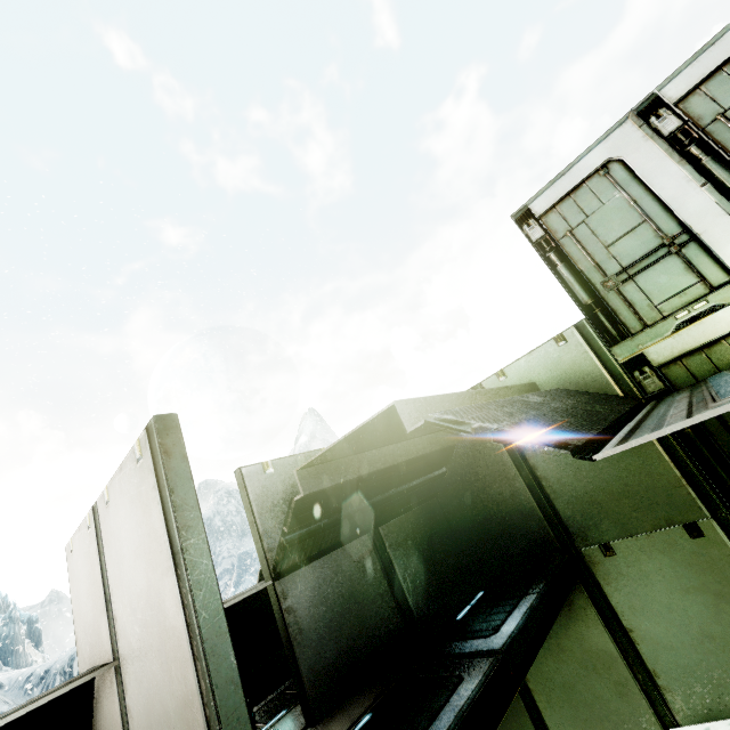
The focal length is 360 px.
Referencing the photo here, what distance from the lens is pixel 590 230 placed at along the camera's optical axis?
16.4ft

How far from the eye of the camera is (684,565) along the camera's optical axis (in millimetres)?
4340

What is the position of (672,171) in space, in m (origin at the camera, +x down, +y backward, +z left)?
(-2.33, -4.39, -3.70)

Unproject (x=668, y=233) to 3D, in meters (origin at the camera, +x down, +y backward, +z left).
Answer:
(-1.60, -4.44, -3.70)

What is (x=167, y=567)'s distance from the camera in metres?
2.26

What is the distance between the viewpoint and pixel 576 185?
16.7 ft

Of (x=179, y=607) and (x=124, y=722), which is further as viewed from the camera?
(x=124, y=722)

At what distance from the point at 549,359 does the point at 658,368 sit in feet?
4.10

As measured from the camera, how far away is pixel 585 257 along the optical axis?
5.03 m

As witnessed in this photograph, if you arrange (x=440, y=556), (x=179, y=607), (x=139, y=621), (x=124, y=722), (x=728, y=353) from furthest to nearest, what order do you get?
(x=440, y=556) > (x=728, y=353) > (x=124, y=722) > (x=139, y=621) > (x=179, y=607)

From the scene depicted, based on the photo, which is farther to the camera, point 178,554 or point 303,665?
point 303,665

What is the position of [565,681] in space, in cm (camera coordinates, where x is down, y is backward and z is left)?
(452, -521, -286)

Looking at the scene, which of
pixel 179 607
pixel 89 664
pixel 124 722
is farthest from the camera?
pixel 89 664

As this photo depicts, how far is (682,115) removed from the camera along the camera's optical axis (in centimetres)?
434

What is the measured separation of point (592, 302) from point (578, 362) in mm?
827

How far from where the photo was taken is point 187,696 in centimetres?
207

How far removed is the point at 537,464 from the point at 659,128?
4622 mm

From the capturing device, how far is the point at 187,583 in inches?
80.9

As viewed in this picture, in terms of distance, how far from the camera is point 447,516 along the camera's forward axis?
21.2ft

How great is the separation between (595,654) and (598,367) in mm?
3889

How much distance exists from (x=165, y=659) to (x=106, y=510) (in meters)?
1.47

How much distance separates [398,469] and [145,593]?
329 centimetres
